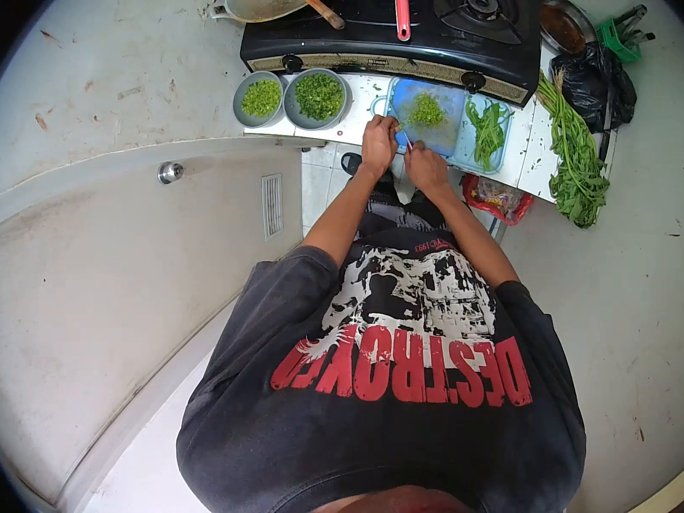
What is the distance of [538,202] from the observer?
874 mm

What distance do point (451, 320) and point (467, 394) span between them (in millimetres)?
109

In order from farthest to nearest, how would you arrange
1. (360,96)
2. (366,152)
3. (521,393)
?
1. (360,96)
2. (366,152)
3. (521,393)

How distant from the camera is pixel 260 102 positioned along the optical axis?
0.608 metres

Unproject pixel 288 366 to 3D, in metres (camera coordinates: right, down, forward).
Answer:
(-0.056, 0.111, 0.248)

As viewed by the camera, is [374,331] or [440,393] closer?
[440,393]

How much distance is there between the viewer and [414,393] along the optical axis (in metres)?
0.201

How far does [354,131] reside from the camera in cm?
61.1

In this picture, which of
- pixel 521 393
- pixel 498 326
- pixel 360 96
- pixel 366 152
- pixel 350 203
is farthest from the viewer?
pixel 360 96

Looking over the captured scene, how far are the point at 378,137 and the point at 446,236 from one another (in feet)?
0.798

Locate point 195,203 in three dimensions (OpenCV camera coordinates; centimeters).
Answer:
(-49.8, -18.1, 78.2)

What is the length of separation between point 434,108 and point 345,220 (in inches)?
14.34

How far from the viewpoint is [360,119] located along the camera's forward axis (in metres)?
0.596

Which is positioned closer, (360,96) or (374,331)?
(374,331)

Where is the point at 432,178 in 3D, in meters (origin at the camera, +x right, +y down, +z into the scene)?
(0.183, -0.162, 0.498)

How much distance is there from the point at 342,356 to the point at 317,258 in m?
0.169

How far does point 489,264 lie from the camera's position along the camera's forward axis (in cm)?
37.7

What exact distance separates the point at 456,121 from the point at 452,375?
55.5 cm

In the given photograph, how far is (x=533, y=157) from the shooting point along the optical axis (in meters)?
0.503

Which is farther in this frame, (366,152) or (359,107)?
(359,107)

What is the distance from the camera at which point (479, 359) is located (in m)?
0.236

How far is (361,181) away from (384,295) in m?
0.255

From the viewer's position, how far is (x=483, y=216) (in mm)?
1319
